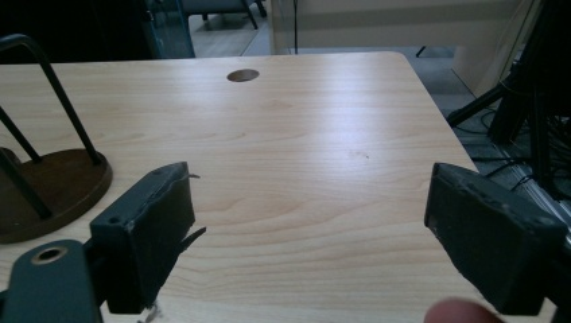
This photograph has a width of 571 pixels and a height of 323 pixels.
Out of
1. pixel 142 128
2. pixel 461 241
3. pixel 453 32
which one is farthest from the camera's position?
pixel 453 32

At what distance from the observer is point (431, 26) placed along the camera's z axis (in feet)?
4.65

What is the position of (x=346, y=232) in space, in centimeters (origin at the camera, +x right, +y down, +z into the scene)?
(4.4, 5.0, 20.7)

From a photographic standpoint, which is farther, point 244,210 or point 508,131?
point 508,131

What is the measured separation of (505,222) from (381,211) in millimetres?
160

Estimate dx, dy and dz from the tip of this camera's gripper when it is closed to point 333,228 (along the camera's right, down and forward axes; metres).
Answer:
(0.026, 0.042, 0.098)

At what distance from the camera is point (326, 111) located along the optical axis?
0.34 meters

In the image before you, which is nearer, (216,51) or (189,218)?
(189,218)

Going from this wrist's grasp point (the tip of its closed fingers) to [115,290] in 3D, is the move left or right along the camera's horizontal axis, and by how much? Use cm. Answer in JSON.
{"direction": "left", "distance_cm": 4.7}

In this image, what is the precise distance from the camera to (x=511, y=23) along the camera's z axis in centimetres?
137.4

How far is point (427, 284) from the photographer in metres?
0.17

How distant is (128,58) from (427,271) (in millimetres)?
1617

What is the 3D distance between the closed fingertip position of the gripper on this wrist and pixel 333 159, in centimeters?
16.4

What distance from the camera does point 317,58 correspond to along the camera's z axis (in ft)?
1.59

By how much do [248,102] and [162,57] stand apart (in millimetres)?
1557

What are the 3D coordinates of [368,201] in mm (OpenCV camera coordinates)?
(65, 31, 228)

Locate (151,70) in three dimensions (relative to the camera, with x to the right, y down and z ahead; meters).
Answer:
(-0.224, -0.152, 0.490)

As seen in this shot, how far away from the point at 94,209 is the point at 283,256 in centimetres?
16.4

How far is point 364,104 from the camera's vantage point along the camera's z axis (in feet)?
1.15

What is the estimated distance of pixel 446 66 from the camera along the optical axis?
2.04 meters

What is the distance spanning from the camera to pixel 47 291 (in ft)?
0.16

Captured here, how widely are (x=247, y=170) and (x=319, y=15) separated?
1.39m

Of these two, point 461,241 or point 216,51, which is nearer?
point 461,241

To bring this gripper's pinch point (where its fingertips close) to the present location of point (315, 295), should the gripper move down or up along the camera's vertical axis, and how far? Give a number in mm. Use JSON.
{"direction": "down", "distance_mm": 73}

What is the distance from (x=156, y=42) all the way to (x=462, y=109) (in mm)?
1566

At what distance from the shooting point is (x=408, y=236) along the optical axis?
0.660 feet

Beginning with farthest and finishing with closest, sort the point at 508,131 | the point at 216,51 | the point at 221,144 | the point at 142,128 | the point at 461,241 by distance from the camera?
1. the point at 216,51
2. the point at 508,131
3. the point at 142,128
4. the point at 221,144
5. the point at 461,241
